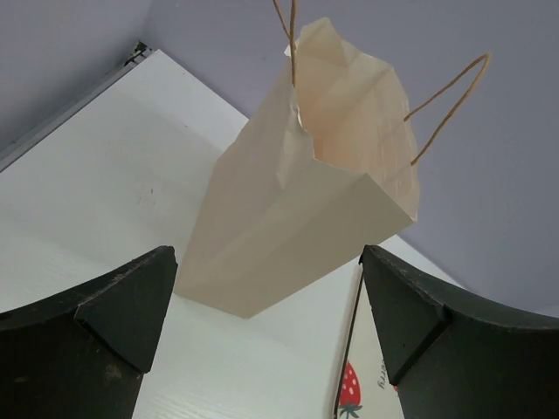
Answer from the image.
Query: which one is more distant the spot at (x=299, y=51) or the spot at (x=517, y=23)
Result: spot at (x=517, y=23)
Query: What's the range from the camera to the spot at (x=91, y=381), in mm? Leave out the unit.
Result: 85
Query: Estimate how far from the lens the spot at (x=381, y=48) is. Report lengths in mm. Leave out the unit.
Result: 560
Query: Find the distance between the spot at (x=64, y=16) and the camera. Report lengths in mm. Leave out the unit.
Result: 392
